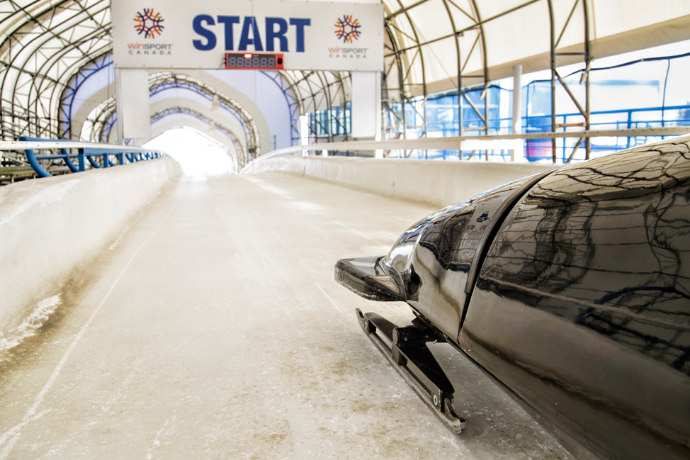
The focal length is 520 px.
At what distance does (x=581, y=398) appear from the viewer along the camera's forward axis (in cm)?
98

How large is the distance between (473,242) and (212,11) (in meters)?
14.7

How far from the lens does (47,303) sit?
8.83 ft

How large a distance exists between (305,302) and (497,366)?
1.73 metres

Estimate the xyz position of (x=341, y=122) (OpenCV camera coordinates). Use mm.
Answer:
(-164, -5497, 26938)

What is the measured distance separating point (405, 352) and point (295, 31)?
46.4 feet

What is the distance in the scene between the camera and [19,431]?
162 centimetres

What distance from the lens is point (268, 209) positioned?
22.8ft

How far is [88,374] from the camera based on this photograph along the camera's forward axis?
2.01 metres

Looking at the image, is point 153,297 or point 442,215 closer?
point 442,215

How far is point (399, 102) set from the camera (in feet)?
71.3

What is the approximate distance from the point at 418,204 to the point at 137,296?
4775 millimetres

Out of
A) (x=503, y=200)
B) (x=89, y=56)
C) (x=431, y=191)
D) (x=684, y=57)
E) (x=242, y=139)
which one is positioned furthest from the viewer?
(x=242, y=139)

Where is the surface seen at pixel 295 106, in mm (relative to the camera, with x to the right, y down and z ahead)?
(-3052, -7642, 32500)

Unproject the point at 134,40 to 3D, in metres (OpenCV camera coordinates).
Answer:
(-5.56, -5.03, 13.88)

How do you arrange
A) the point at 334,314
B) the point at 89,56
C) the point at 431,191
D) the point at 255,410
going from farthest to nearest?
the point at 89,56, the point at 431,191, the point at 334,314, the point at 255,410

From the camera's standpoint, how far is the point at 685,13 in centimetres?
987

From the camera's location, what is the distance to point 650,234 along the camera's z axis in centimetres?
92

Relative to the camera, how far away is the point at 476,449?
1.49 metres

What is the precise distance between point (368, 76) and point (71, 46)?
16.2 m

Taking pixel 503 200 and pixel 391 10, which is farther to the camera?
pixel 391 10

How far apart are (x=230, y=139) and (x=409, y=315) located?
56148 mm

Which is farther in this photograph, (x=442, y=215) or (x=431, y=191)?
(x=431, y=191)
